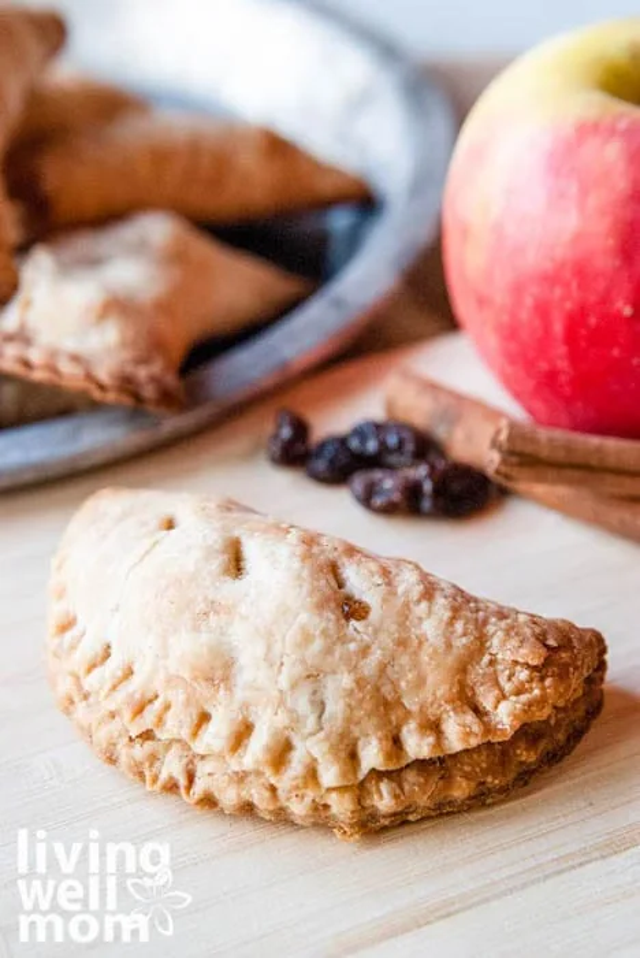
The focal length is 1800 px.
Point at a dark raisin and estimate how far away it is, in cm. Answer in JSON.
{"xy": [384, 490], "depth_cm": 40.1}
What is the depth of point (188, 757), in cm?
32.9
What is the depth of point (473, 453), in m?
0.41
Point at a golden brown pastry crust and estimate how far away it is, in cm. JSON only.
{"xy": [302, 667], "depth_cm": 32.5}
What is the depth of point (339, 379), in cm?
45.9
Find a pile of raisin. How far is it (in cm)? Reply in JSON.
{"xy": [383, 467], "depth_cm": 41.9}
